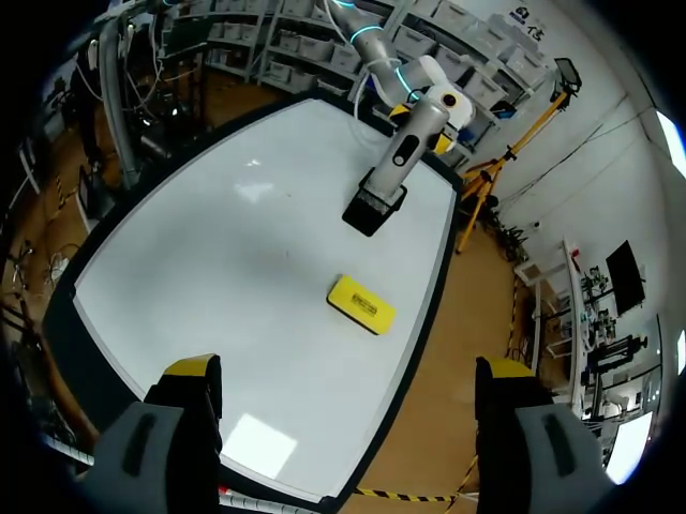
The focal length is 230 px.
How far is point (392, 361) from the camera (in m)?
0.351
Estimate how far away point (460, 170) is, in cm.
181.4
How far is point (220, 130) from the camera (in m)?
0.431
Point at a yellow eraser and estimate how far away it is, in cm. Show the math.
Position in the image: (348, 295)
Endpoints: (333, 286), (390, 325)
Span in the image = √((390 − 333)² + (325 − 286)²) = 69 px
Real span ≈ 11.0 cm
Depth = focal length × real span / span in the image = 230 × 11.0 / 69 = 36.7 cm
